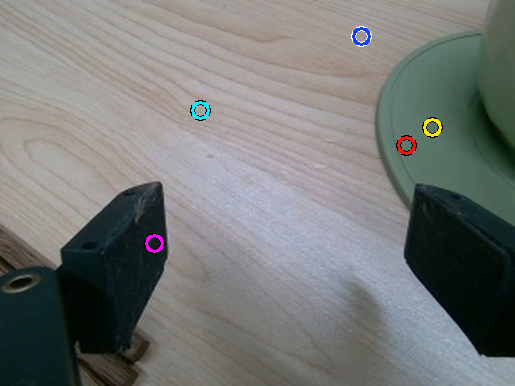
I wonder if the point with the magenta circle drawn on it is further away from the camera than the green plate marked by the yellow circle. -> no
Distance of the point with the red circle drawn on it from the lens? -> 14.4 centimetres
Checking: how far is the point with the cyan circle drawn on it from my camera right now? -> 16.2 centimetres
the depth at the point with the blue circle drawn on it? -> 19.3 centimetres
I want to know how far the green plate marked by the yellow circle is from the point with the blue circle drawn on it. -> 7.5 centimetres
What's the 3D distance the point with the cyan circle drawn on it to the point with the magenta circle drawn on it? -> 8.9 centimetres
